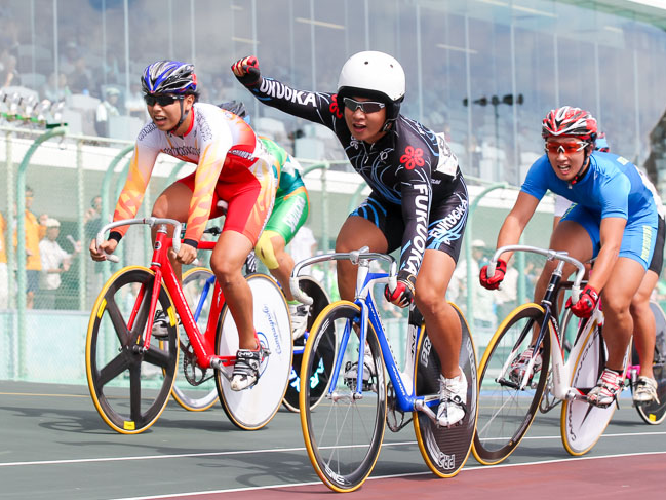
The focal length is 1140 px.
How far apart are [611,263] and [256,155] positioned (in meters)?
2.14

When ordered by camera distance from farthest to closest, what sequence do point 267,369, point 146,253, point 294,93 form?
point 146,253 → point 267,369 → point 294,93

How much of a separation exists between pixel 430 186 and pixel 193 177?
2138 mm

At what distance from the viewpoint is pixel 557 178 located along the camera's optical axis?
6.51 metres

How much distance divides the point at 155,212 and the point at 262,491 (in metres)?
2.45

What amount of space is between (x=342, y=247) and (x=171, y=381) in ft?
4.33

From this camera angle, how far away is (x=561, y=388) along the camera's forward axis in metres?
6.30

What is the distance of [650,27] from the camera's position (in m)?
27.7

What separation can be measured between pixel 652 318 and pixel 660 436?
0.93 meters

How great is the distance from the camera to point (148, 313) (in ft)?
20.2

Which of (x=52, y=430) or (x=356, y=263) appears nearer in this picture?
(x=356, y=263)

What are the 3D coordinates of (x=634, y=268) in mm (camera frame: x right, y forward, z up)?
(1775, 6672, -109)

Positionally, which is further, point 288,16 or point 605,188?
point 288,16

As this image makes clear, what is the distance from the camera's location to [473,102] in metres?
23.0

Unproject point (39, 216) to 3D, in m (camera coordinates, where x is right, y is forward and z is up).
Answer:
(-2.91, 11.28, 0.34)

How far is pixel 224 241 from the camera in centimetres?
646

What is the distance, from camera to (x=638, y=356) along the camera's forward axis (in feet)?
27.3

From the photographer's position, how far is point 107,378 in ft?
19.6

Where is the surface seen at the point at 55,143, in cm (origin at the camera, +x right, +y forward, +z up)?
(-277, 1137, 107)

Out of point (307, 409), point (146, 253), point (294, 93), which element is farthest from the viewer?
point (146, 253)

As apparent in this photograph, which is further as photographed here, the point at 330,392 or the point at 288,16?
the point at 288,16

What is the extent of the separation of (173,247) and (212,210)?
0.99 metres

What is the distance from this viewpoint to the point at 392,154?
5.49 meters
